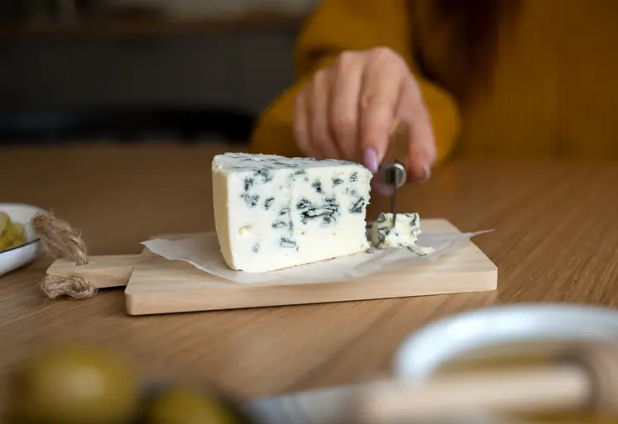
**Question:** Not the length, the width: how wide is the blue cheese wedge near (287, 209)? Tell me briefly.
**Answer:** About 0.095 m across.

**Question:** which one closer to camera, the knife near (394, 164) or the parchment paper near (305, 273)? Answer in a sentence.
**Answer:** The parchment paper is in front.

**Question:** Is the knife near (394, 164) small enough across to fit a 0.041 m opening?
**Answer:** Yes

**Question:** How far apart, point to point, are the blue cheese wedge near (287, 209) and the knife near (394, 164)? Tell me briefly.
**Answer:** Around 0.120 m, point to point.

